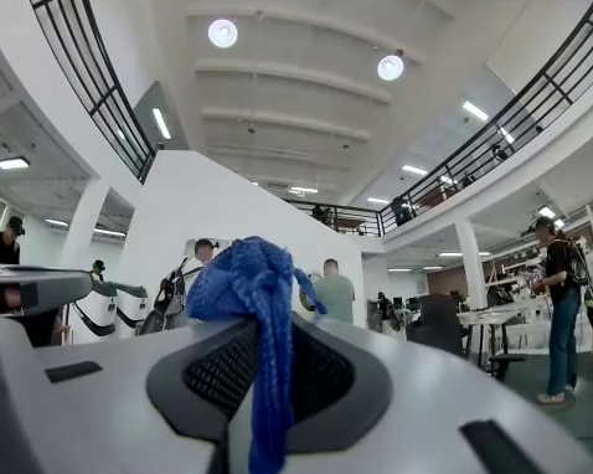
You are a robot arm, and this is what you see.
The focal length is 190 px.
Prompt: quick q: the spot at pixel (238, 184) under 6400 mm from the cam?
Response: Yep

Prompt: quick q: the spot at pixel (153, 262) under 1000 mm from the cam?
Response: Nope

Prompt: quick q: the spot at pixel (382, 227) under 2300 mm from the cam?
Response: Nope

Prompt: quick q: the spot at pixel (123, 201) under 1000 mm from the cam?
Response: Nope

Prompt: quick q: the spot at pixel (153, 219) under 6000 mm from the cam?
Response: Yep

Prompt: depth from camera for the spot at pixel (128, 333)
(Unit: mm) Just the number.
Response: 1574

